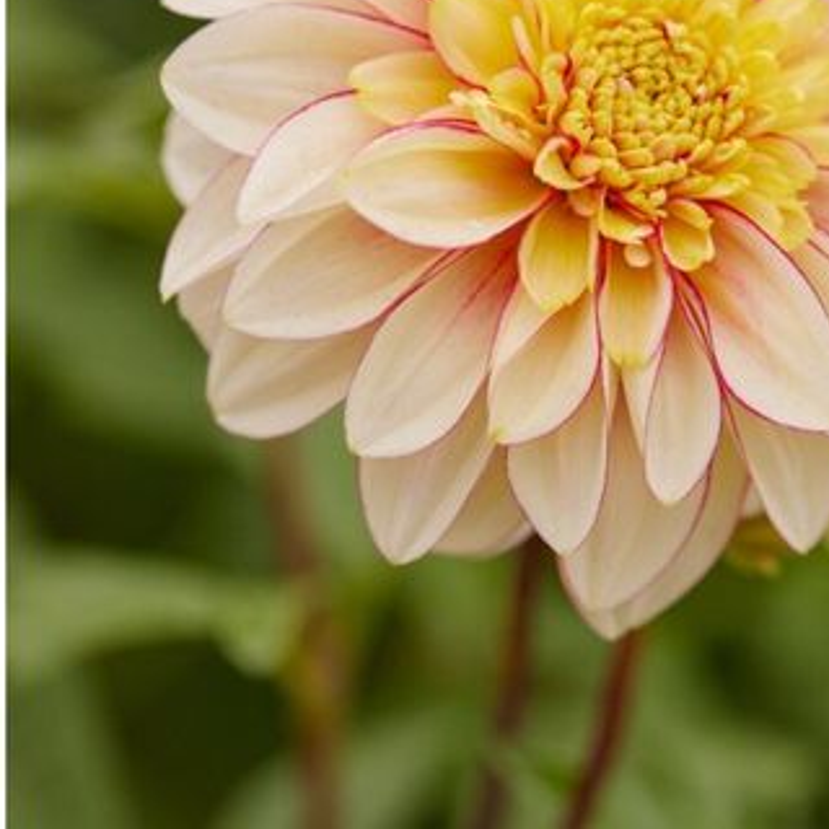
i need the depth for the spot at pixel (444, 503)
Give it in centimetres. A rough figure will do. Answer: approximately 35 cm
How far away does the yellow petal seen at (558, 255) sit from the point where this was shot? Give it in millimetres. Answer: approximately 363 mm
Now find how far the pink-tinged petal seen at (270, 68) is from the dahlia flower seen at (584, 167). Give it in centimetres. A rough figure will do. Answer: approximately 4 cm
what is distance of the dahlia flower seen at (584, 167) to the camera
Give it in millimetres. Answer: approximately 365 mm
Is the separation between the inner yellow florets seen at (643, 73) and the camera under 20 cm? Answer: no
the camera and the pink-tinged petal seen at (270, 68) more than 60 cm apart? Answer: no
